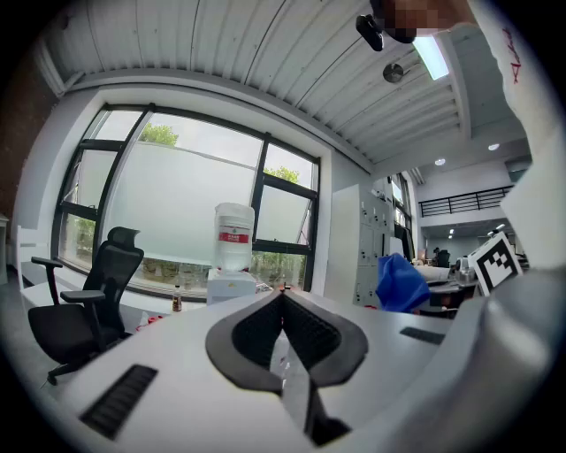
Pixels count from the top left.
The camera's distance to the dispenser at (232,281) comes out to 2.4 ft.
Taking depth into account, the dispenser at (232,281) and point (273,258) are 3.1 ft apart.
Out of point (254,229) and point (393,299), the one further from the camera is point (254,229).
The camera's distance to point (345,282) comes out to 4.2 ft.
